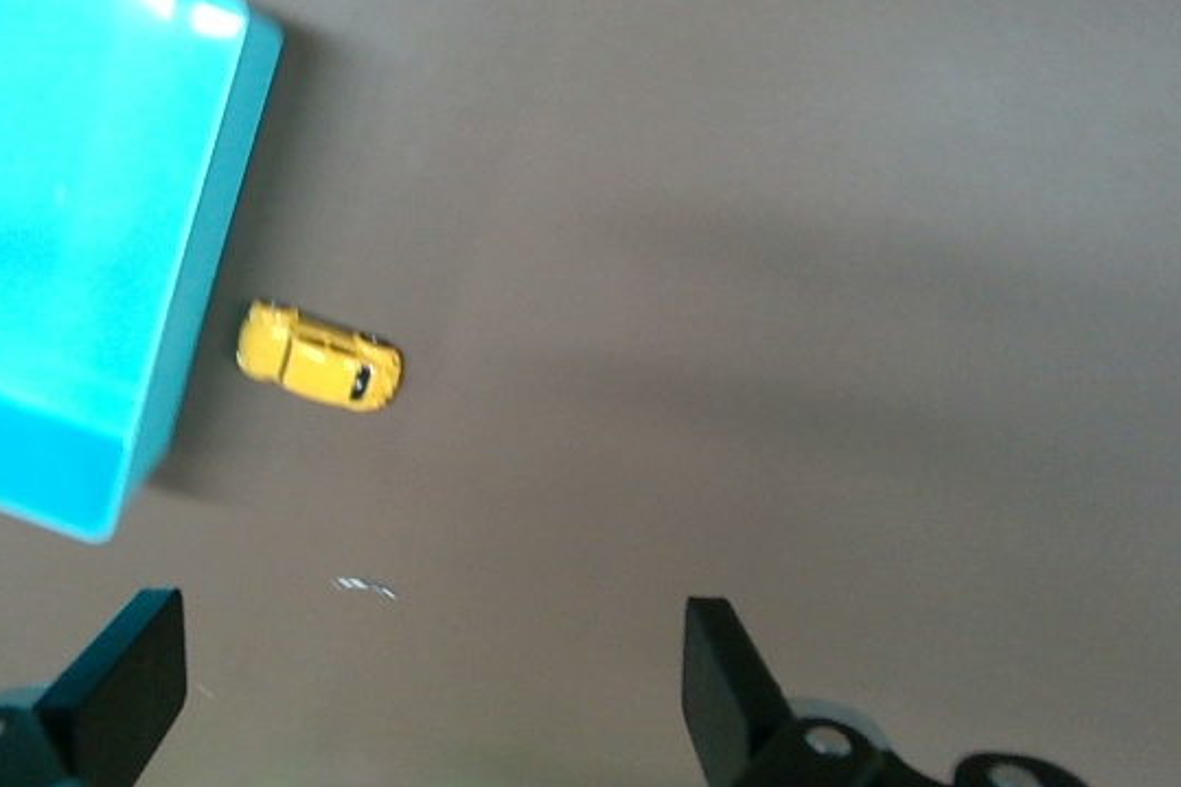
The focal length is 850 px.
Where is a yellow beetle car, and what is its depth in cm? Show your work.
Position in the image: (338, 367)
Opposite edges: (239, 331), (397, 386)
Size in the image = sqrt((397 - 239)**2 + (386 - 331)**2) = 167 px
Physical size ~ 10.6 cm
Distance from the camera = focal length * physical size / size in the image = 850 * 10.6 / 167 = 54.0 cm
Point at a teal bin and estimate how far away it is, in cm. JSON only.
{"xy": [23, 104], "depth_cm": 53.3}
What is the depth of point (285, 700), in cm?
64.4
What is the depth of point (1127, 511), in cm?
57.3
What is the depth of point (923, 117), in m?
0.509
